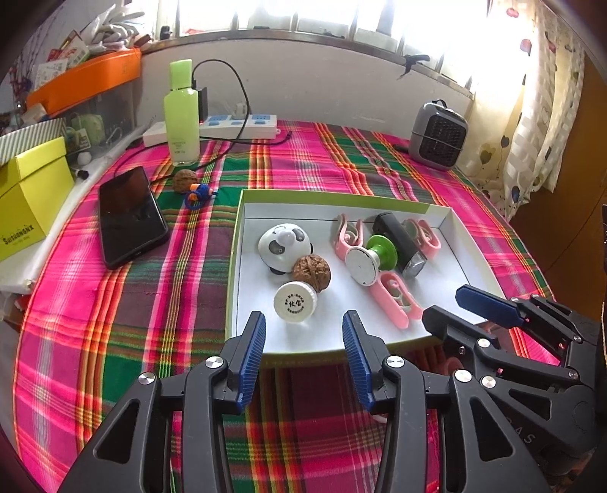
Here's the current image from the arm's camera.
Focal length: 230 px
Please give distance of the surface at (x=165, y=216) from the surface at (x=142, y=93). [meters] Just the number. 0.465
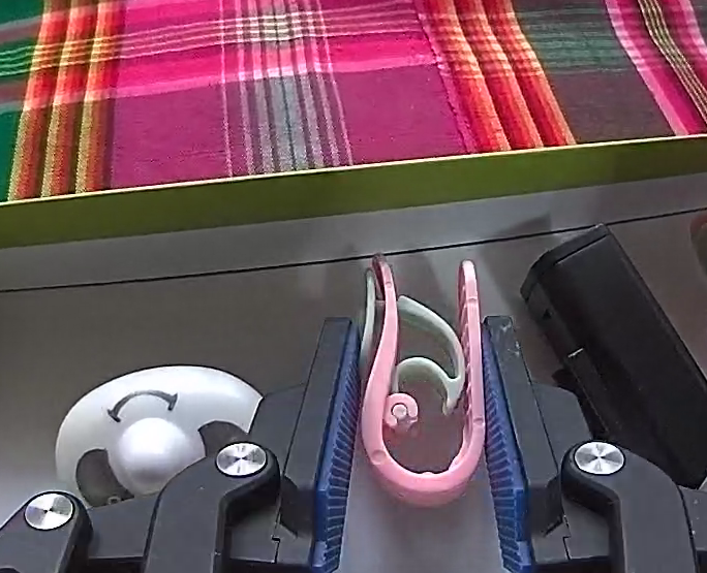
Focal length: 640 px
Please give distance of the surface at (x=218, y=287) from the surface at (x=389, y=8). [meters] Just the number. 0.108
